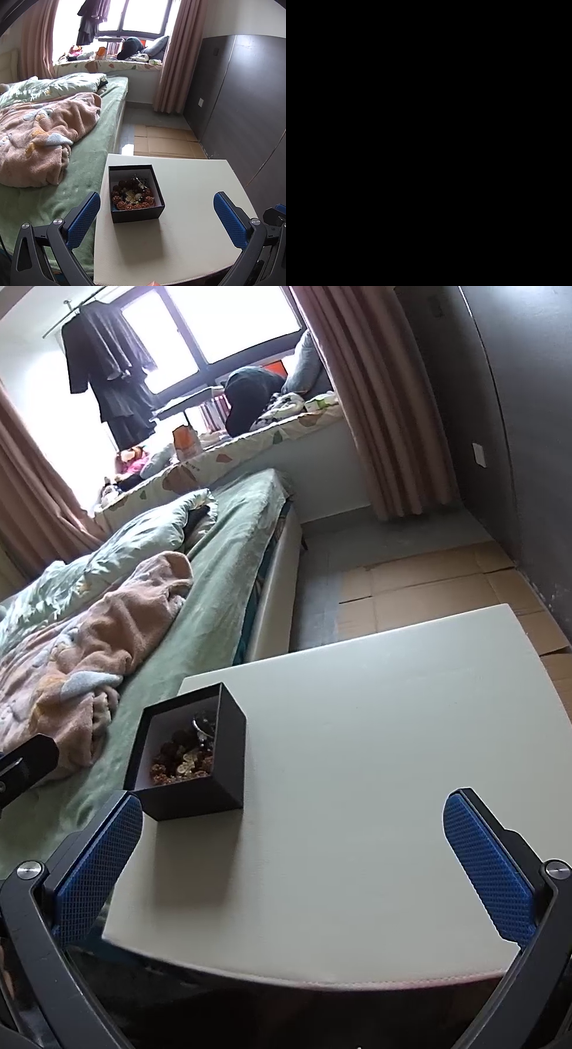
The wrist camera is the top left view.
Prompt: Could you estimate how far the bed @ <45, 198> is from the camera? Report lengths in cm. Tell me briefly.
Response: 25.0 centimetres.

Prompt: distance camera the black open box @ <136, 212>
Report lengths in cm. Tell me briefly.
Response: Approximately 22.4 centimetres.

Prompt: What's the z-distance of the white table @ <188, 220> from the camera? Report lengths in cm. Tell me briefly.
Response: Close to 26.0 centimetres.

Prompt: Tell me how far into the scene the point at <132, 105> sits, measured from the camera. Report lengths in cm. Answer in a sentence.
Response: That's 179.8 centimetres.

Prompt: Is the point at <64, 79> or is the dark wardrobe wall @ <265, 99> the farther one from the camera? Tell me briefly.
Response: Farther: the point at <64, 79>

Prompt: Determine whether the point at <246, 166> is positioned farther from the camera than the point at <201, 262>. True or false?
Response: True.

